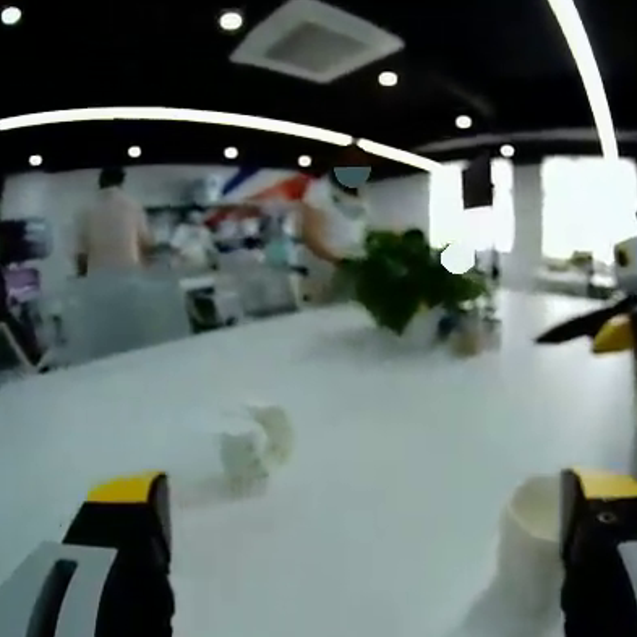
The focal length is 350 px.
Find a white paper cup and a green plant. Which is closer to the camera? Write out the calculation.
White paper cup: pixel (527, 550), depth ≈ 17.5 cm
Green plant: pixel (402, 277), depth ≈ 77.1 cm
Comparison: 17.5 < 77.1
Answer: white paper cup
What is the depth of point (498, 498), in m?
0.341
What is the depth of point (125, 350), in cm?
92.2
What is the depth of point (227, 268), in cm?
258.2
